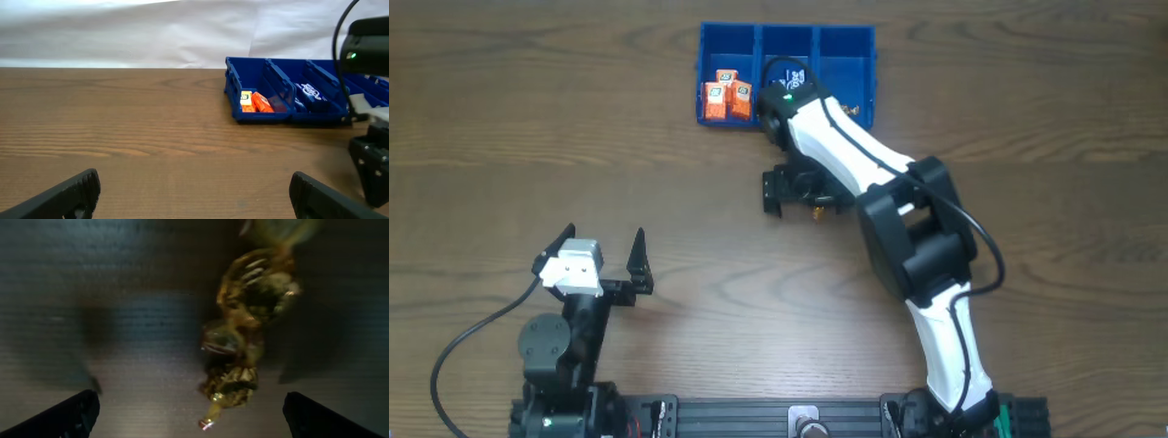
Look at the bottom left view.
Estimate how far the gold foil candies seen at (244, 328) sits to the left or right of the gripper tips. Answer in mm. Just the number. Count right as positive.
17

Need depth of the gold foil candies seen at (244, 328) from the camera. Answer in mm. Just the number.
68

